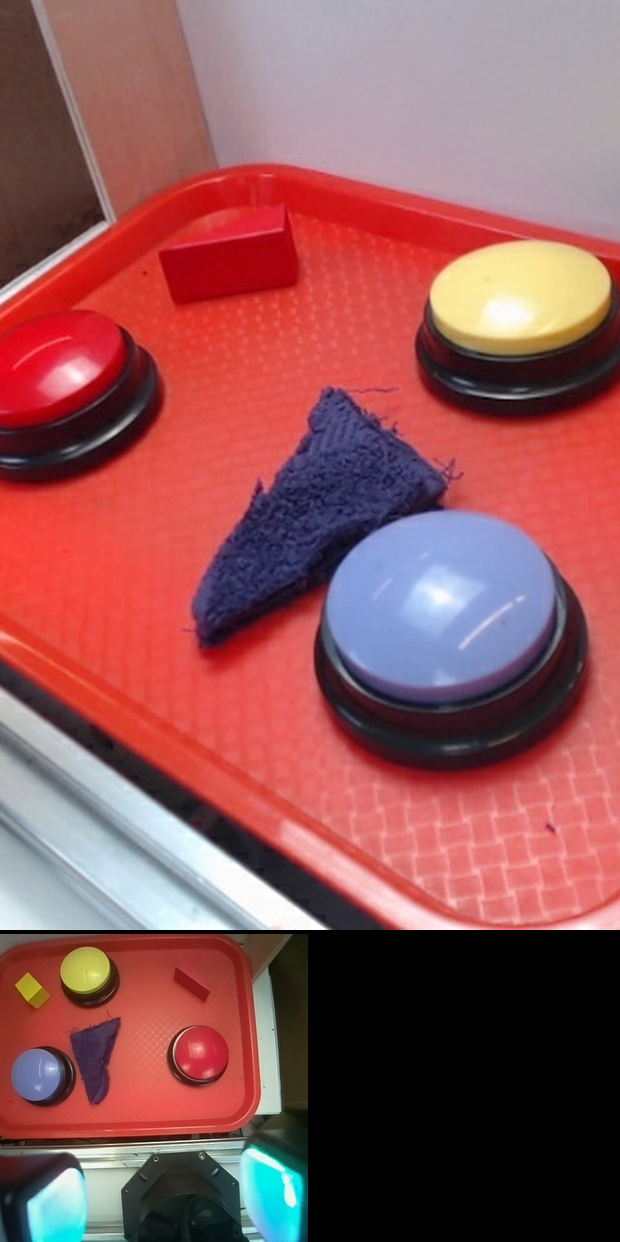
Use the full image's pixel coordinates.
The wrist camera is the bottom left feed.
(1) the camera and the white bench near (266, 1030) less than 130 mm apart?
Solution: no
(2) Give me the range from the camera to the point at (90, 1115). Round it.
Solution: 12 in
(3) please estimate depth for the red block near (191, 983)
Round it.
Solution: 12 in
